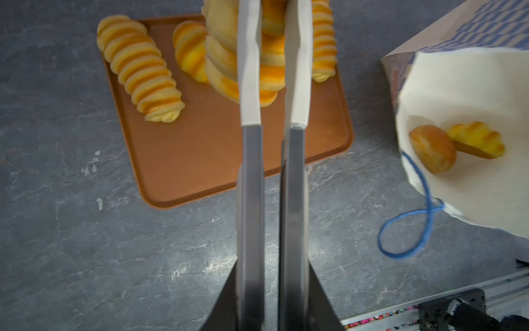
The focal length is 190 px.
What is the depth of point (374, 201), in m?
0.388
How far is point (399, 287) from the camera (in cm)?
39.7
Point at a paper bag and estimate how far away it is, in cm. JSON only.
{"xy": [454, 97], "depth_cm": 35.9}
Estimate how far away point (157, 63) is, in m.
0.265
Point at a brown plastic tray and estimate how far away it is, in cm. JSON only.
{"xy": [186, 154], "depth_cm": 29.7}
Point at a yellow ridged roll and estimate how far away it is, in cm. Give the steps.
Pixel: (129, 50)
Opposite edges: (119, 82), (161, 55)
Size in the image = √((161 - 119)² + (82 - 55)²) = 50 px
Actual size ≈ 6.6 cm
Distance = focal length · actual size / size in the image = 190 · 6.6 / 50 = 25.1 cm
